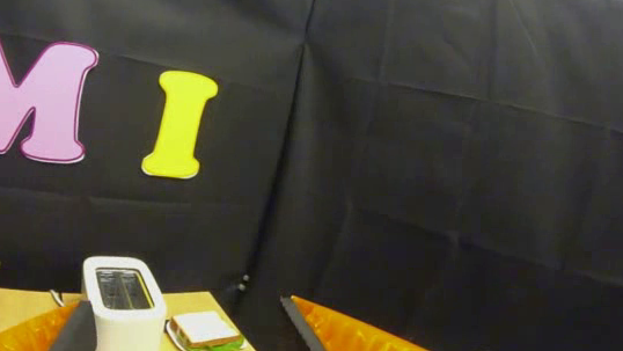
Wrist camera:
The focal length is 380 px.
Distance of point <195, 290> from the lens, in millimetres? 1111 millimeters
Work out how far point <42, 256> is from the camera's viewpoint. I need it in millimetres. 760 millimeters
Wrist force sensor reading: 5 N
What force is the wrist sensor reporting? 5 N
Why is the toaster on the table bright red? The toaster isn't red; it's white.
For my depth test, please say which of point <413, 53> and the sandwich at <204, 334> is the farther object. point <413, 53>
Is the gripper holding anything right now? No, the gripper's jaws are open with nothing between them.
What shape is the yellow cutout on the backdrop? A capital letter I
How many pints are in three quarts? There are six pints in three quarts.
